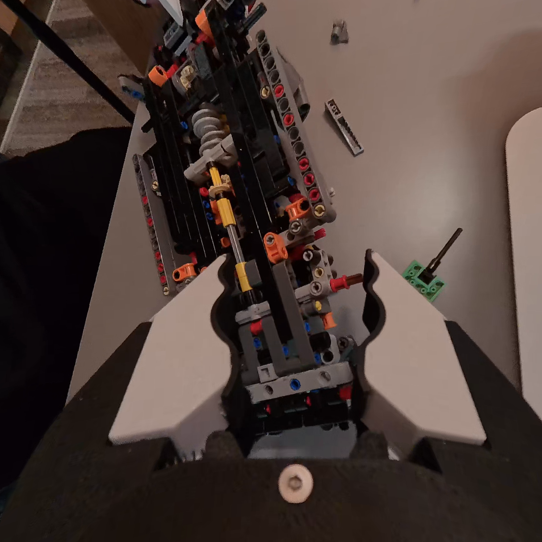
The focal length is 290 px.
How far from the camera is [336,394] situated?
0.415 ft

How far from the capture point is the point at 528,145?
0.177m

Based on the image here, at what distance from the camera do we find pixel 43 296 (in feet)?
0.954

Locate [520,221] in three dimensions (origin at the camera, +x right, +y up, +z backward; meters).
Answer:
(0.155, 0.031, -0.168)

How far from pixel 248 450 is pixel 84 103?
1.824 meters

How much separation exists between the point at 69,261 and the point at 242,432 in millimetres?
283

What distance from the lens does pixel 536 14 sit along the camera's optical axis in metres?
0.199

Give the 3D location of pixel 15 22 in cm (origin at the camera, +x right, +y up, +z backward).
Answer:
(-127.7, 124.6, -166.8)

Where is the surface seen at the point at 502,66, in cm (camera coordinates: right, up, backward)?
(16.5, 14.5, -19.8)

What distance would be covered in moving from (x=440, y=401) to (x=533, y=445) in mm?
18

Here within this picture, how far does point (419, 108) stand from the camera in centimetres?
20.9

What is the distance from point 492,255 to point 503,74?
13.4 cm

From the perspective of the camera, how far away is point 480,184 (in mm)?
183

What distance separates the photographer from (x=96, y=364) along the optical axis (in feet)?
0.770

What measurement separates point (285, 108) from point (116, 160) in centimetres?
34.5

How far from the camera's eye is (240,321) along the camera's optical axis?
14.5cm

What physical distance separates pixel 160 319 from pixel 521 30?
0.304 m

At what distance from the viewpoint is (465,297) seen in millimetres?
170
